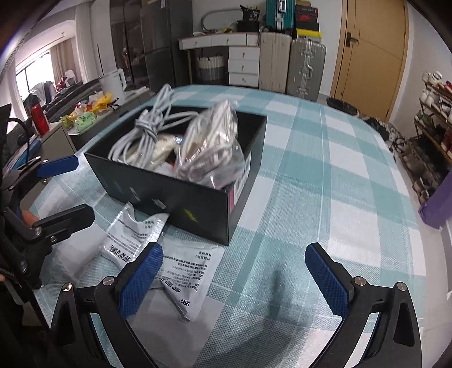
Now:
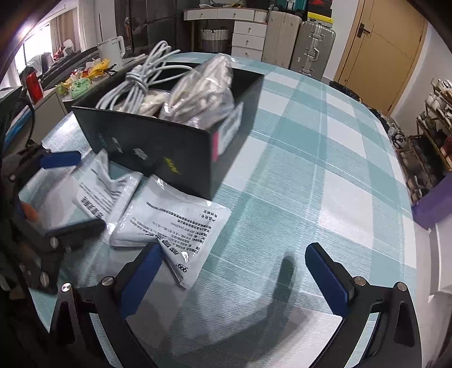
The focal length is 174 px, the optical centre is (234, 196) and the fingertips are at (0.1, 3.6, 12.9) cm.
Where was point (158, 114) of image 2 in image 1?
[172, 163]
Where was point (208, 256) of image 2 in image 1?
[231, 293]
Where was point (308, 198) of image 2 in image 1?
[317, 230]
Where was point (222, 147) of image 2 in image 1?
[236, 198]
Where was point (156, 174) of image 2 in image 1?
[174, 225]
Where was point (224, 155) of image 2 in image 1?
[238, 203]
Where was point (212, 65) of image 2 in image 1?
[218, 114]
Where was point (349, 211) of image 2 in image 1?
[355, 235]
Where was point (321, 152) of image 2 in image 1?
[326, 181]
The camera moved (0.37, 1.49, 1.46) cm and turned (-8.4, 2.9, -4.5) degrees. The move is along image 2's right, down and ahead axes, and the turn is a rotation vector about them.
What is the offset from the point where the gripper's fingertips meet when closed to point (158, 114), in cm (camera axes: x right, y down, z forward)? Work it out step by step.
In image 1: (172, 163)
Lens distortion: too large to triangulate
Estimated depth ≈ 16.9 cm
Right of the camera ≈ -8.7 cm
Down from the camera ≈ -9.3 cm
Offset = (right, down, depth) - fingertips = (-8.7, -9.3, 16.9) - (0.1, 3.6, 12.9) = (-8.8, -12.9, 4.0) cm
If I closed now, would that point be between the fingertips? no
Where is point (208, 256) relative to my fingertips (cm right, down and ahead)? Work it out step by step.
In image 1: (231, 293)
Lens distortion: too large to triangulate
Estimated depth ≈ 12.3 cm
Right of the camera ≈ -1.9 cm
Down from the camera ≈ 4.4 cm
Offset = (right, down, depth) - fingertips = (-1.9, 4.4, 12.3) - (0.1, 3.6, 12.9) = (-2.0, 0.8, -0.6) cm
If I closed now, would that point be between the fingertips? maybe
